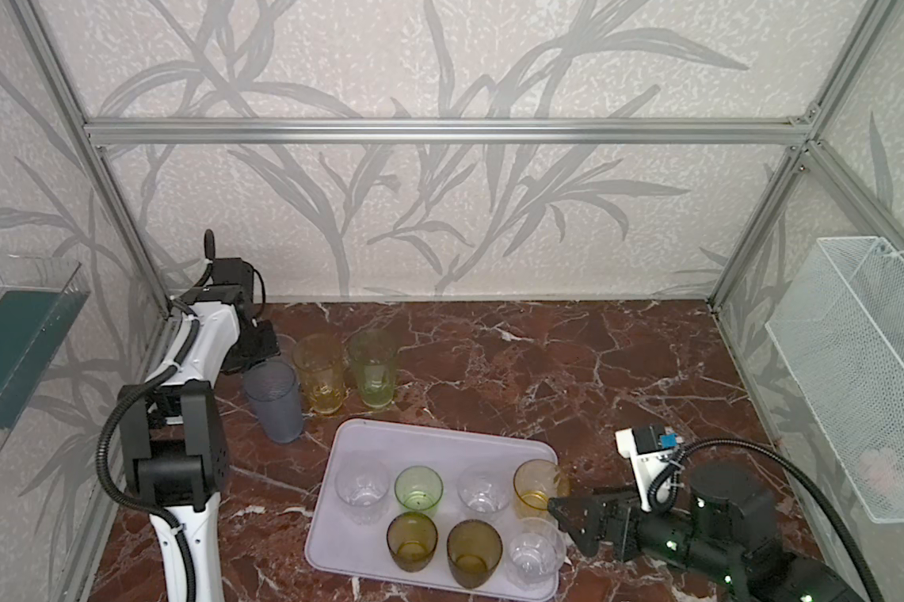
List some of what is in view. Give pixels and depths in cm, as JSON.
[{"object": "small green cup", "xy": [417, 487], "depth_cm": 93.0}, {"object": "clear cup", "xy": [483, 493], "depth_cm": 95.5}, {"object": "small yellow cup", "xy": [532, 489], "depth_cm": 92.9}, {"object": "clear faceted cup", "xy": [363, 481], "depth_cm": 89.8}, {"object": "lavender plastic tray", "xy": [435, 504], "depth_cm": 86.4}, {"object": "tall green plastic cup", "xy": [375, 367], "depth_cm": 100.0}]
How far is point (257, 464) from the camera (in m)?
0.995
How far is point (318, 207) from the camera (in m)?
1.113
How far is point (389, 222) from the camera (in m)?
1.138
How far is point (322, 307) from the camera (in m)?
1.239
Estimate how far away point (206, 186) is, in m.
1.065
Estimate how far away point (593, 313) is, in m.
1.223
